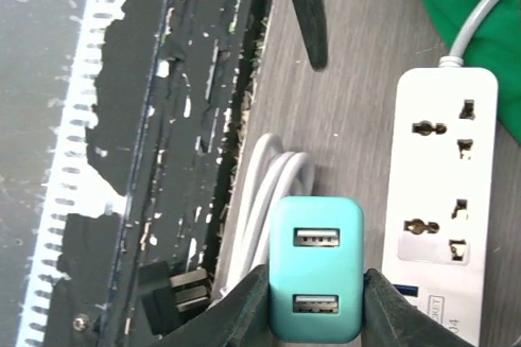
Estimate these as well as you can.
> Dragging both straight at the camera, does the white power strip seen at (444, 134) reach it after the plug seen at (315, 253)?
yes
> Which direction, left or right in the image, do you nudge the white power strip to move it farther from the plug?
right
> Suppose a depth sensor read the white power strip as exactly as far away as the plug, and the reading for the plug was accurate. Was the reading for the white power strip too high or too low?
too low
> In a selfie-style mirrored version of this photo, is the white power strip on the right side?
no
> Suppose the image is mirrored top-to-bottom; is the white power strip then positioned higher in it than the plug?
no
